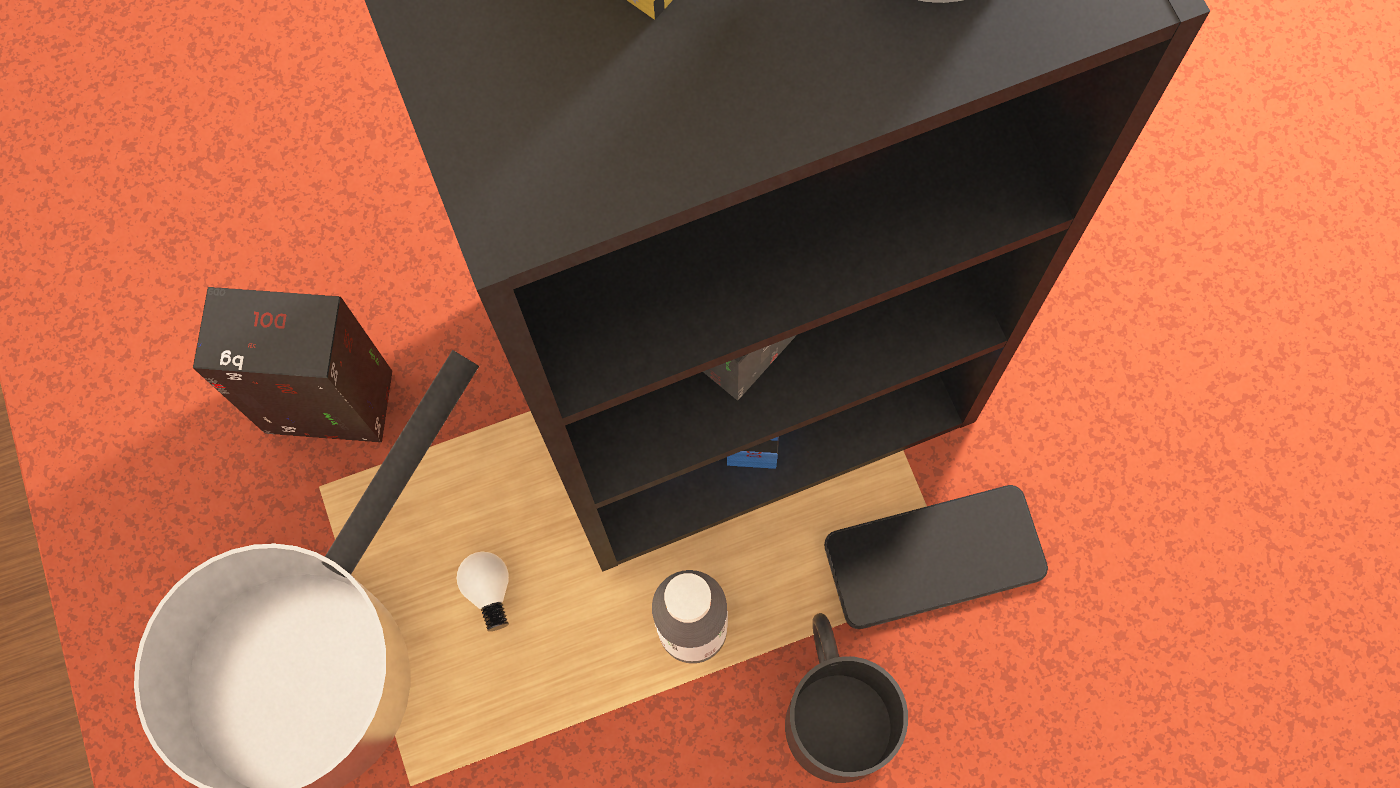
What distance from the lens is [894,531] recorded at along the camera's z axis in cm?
114.2

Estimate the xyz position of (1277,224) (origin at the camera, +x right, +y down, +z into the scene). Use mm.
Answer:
(456, -134, 1217)

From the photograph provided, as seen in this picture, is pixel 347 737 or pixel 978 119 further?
pixel 347 737

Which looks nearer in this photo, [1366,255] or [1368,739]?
[1368,739]

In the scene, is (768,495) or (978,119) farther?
(768,495)

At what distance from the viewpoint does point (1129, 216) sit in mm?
1221

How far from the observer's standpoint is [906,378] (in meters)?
0.968

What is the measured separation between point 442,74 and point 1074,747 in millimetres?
731

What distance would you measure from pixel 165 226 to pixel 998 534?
2.289 feet

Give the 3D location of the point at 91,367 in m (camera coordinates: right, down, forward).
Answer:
(-0.474, -0.021, 1.200)

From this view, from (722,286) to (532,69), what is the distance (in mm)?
209

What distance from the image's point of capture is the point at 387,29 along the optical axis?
1.986 feet

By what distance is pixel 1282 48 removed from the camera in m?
1.261

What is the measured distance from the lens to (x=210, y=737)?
1.112 m

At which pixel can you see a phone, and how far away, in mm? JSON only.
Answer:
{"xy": [935, 556], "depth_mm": 1136}

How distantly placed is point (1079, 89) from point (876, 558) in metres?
0.496

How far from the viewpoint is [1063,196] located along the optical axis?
2.587 ft

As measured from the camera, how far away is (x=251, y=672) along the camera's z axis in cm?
112.5

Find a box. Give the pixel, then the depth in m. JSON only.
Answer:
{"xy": [294, 363], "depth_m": 1.021}
